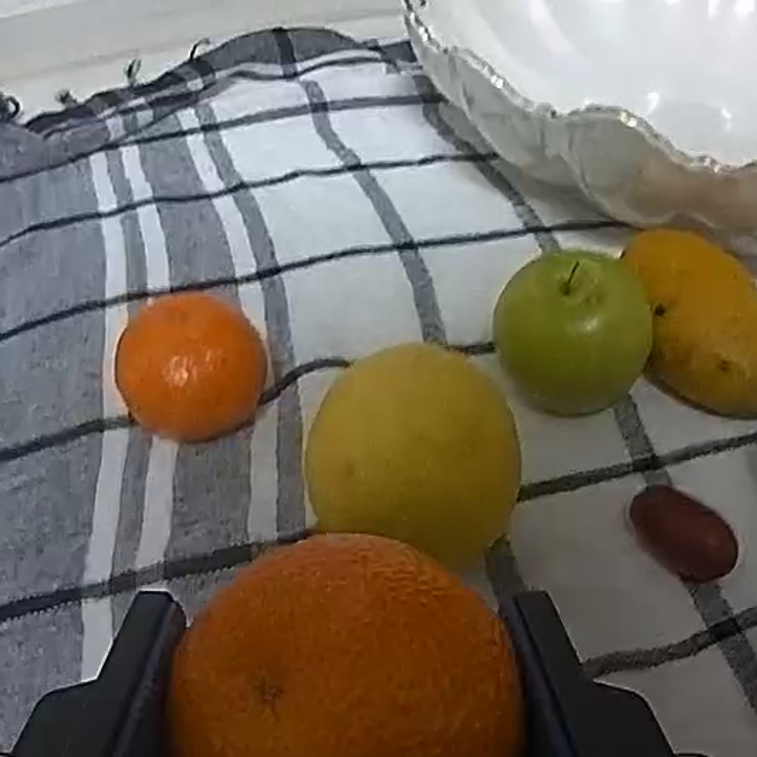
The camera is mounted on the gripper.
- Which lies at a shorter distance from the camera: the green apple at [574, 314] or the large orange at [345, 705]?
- the large orange
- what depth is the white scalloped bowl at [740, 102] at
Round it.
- approximately 41 cm
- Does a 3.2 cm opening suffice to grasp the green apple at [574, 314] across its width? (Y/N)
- N
